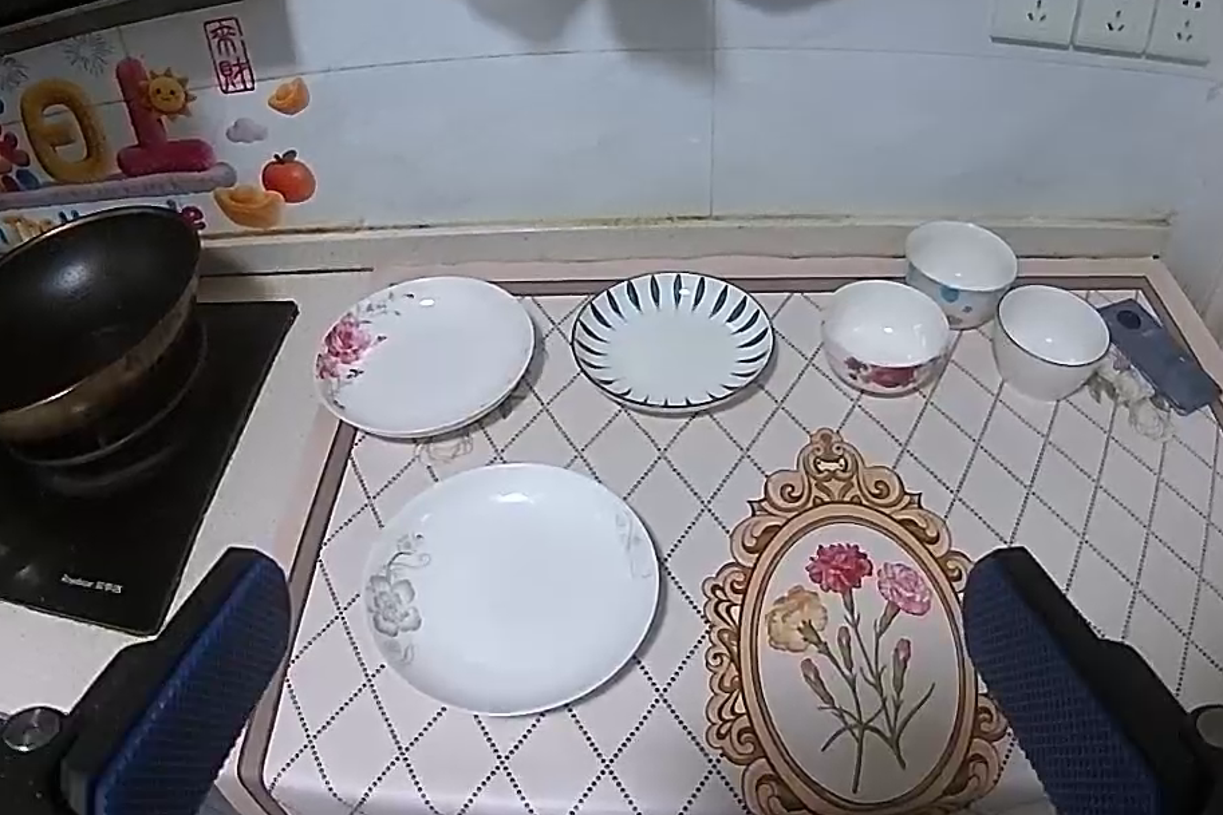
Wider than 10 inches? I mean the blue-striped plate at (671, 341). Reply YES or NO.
NO.
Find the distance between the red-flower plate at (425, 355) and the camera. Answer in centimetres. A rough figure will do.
78 centimetres.
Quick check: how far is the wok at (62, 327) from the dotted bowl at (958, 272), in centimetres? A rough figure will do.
93 centimetres.
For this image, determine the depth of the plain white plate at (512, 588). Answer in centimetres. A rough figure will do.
58 centimetres.
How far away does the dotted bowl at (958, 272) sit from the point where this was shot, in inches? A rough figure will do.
30 inches.
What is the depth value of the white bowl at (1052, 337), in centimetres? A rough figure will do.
70 centimetres.
